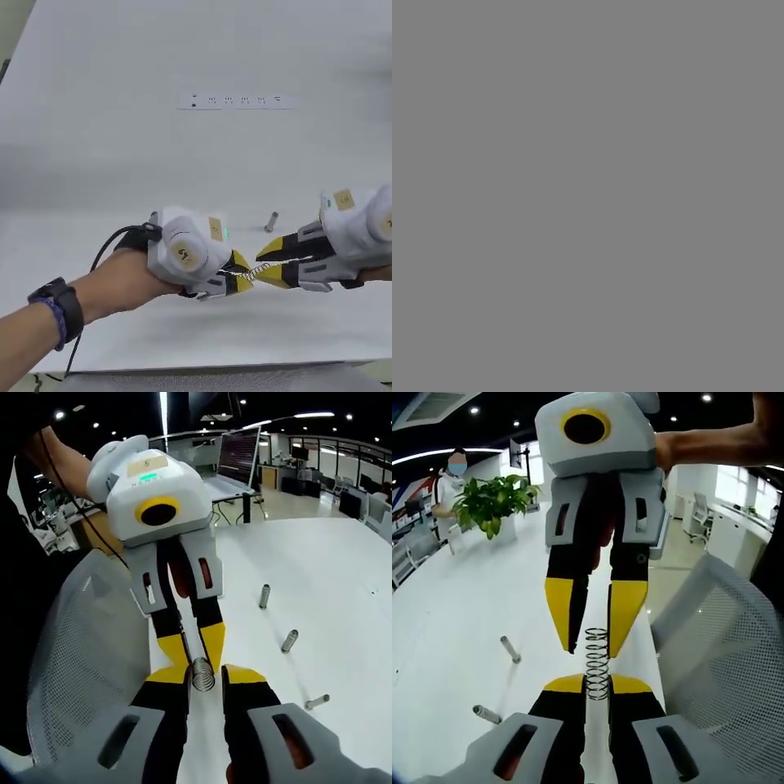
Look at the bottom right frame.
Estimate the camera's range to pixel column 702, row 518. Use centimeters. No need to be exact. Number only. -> 230
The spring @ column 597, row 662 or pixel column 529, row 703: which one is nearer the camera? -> spring @ column 597, row 662
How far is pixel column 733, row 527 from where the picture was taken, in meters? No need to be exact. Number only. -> 1.52
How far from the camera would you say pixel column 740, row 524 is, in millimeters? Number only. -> 1378
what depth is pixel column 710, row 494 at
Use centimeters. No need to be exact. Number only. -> 348
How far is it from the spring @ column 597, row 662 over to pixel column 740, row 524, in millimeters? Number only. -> 2377
